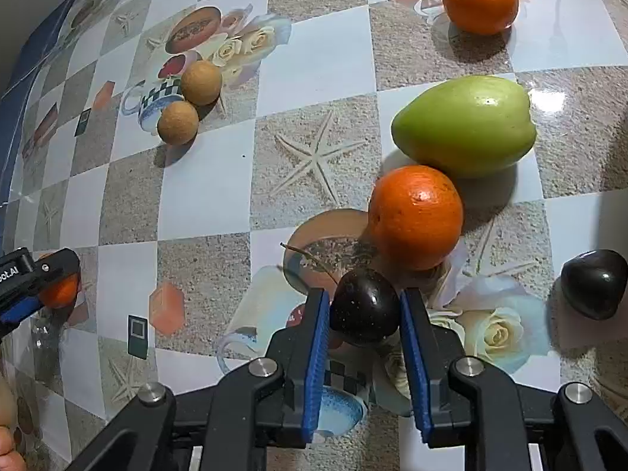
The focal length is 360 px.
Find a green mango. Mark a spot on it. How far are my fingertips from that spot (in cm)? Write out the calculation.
Where the fingertips would meet: pixel (362, 306), depth ≈ 12.9 cm
Green mango: pixel (468, 128), depth ≈ 11.9 cm
Ahead = object depth - fingertip depth = 11.9 - 12.9 = -1.0 cm
Right of the fingertips ≈ 3.6 cm
Down from the fingertips ≈ -6.3 cm
Straight-line distance = sqrt(ahead^2 + right^2 + down^2) = sqrt((-1.0)^2 + 3.6^2 + (-6.3)^2) = 7.3 cm
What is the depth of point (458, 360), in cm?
7.7
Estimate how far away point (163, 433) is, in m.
0.053
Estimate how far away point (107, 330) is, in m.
0.187
